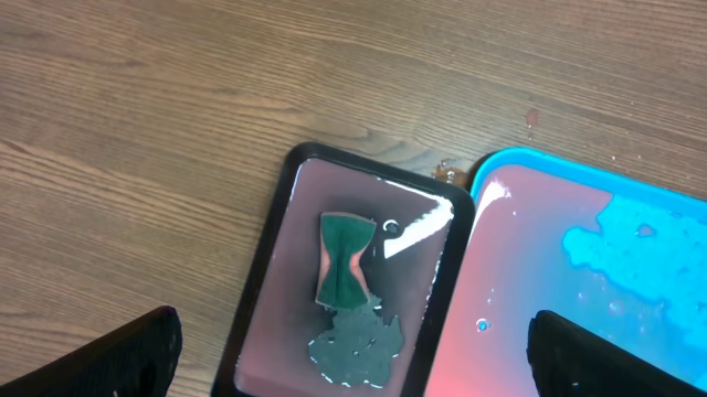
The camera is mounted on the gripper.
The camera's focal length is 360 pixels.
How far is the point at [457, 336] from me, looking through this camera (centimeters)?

approx. 36.8 cm

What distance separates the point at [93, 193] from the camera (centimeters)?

approx. 37.5 cm

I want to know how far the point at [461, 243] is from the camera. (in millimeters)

approx. 370 mm

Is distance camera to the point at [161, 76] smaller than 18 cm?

no

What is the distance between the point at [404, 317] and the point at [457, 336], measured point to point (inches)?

approx. 2.3 in

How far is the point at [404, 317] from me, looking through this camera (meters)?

approx. 0.368 m

